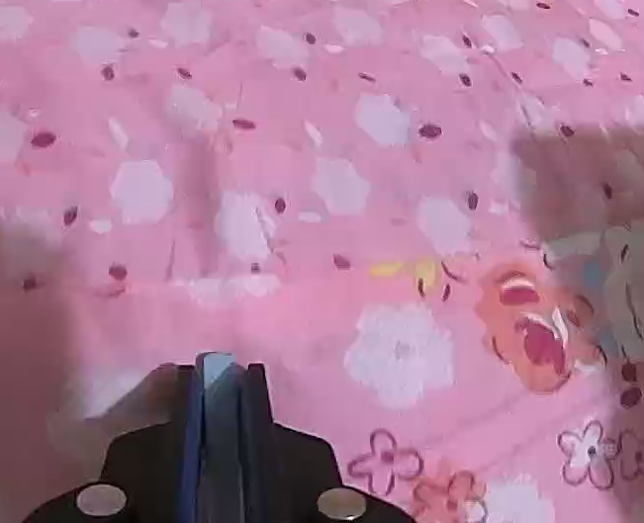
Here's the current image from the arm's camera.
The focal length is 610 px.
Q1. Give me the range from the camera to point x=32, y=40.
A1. Around 15.0 centimeters.

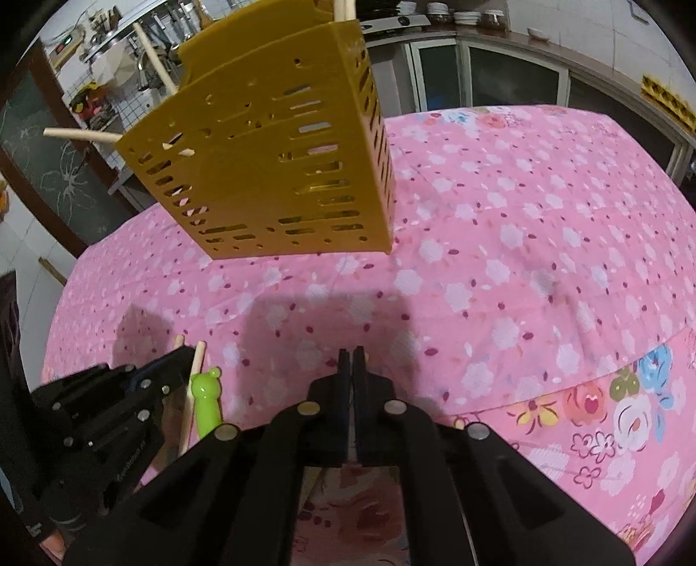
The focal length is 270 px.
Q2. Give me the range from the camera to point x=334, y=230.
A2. Around 15.5 centimeters.

